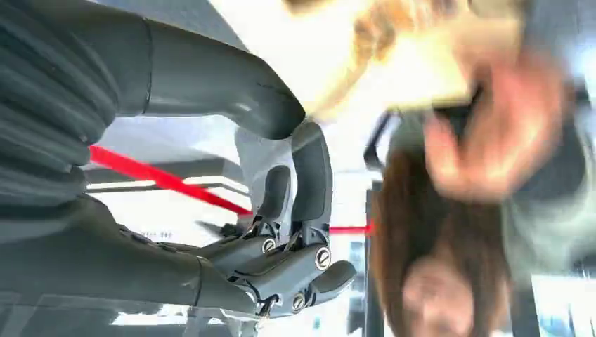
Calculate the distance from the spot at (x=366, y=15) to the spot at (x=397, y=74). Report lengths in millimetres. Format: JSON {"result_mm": 134}
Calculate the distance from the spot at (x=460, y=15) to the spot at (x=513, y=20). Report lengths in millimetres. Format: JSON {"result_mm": 59}
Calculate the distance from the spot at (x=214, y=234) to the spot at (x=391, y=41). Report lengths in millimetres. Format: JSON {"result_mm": 883}
